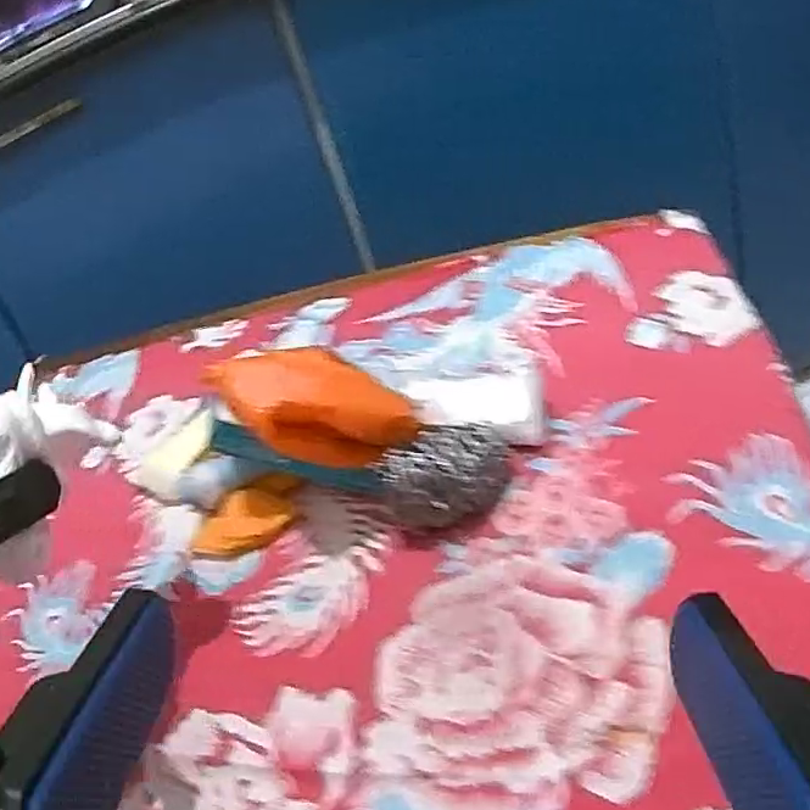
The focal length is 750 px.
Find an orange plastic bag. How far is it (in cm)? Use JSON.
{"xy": [308, 403], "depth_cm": 29.2}
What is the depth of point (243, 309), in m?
0.568
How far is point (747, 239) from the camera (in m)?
0.914
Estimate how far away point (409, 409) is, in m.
0.330
